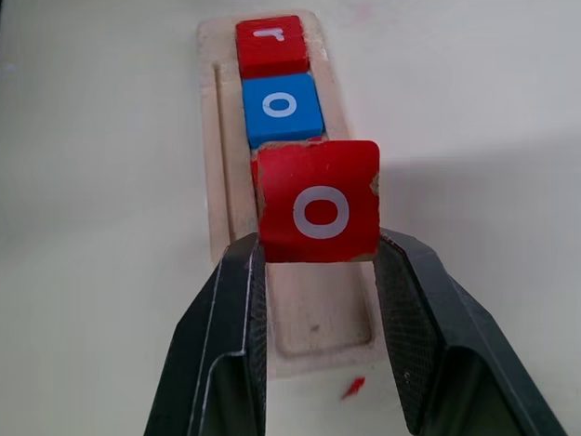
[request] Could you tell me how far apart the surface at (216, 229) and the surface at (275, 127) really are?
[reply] approx. 1.8 in
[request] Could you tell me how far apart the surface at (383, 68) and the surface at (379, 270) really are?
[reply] approx. 4.3 in
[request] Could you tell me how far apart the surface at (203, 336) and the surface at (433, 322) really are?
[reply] approx. 1.5 in
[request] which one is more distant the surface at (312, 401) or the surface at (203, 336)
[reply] the surface at (312, 401)
